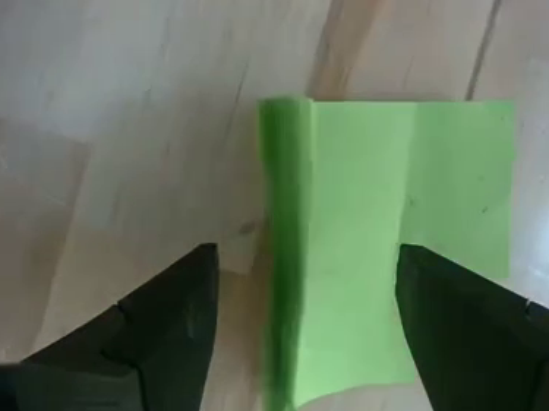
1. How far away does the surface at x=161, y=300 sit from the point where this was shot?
7.5 cm
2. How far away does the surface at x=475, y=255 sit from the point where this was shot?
13.2 cm
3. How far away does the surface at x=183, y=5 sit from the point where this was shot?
10.6 cm
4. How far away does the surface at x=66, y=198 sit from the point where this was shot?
10.5 cm
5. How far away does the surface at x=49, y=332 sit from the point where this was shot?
10.8 cm
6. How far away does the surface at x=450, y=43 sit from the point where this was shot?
12.3 cm
